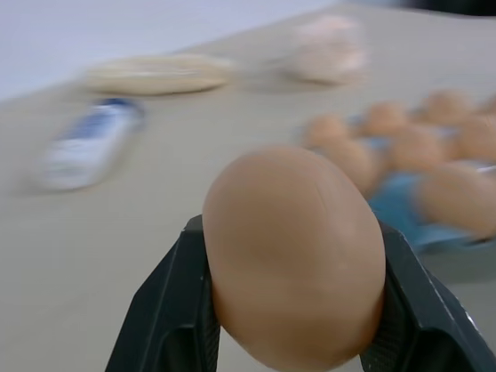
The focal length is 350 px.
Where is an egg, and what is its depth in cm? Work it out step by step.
Pixel: (294, 235)
Edge pixels: (210, 271), (383, 247)
Apparent size = √((383 - 210)² + (271 - 247)²) = 175 px
True size ≈ 3.3 cm
Depth = focal length · true size / apparent size = 350 · 3.3 / 175 = 6.6 cm
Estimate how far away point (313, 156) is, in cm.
7.1
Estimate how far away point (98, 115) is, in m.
0.347
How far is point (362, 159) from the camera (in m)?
0.220
